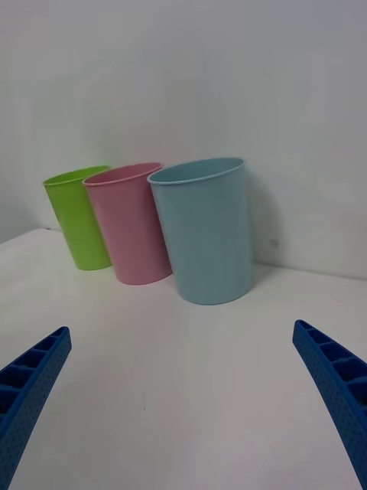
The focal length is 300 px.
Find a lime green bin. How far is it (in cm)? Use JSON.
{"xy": [70, 203], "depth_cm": 66.0}
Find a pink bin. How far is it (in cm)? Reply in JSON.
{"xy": [125, 210], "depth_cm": 55.8}
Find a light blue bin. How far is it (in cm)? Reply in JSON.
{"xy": [204, 218], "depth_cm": 45.2}
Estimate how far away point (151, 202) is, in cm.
56.9
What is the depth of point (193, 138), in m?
0.585
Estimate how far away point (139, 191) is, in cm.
55.0
